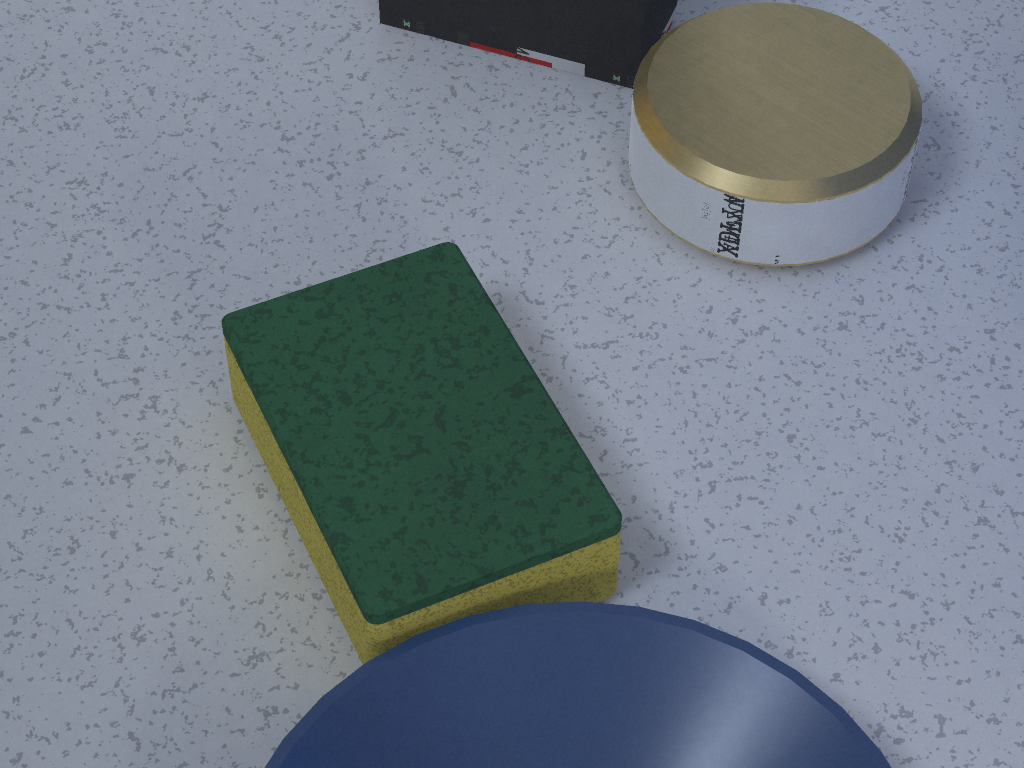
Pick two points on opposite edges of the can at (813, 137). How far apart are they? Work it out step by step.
Physical span ≈ 8.3 cm
Edges: (631, 121), (916, 147)
Apparent span = √((916 - 631)² + (147 - 121)²) = 286 px
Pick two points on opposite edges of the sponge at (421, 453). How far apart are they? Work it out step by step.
Physical span ≈ 7.4 cm
Edges: (291, 517), (547, 392)
Apparent span = √((547 - 291)² + (517 - 392)²) = 285 px
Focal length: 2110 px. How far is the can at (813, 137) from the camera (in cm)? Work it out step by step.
Distance = focal length · physical span / apparent span = 2110 · 8.3 / 286 = 61.2 cm
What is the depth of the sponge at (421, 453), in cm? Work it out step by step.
Distance = focal length · physical span / apparent span = 2110 · 7.4 / 285 = 54.8 cm
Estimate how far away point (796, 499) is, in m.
0.566
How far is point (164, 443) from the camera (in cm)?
57.7
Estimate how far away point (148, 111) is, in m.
0.662
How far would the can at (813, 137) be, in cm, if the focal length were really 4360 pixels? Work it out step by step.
Distance = focal length · physical span / apparent span = 4360 · 8.3 / 286 = 126.5 cm
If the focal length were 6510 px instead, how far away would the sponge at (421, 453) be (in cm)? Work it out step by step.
Distance = focal length · physical span / apparent span = 6510 · 7.4 / 285 = 169.0 cm
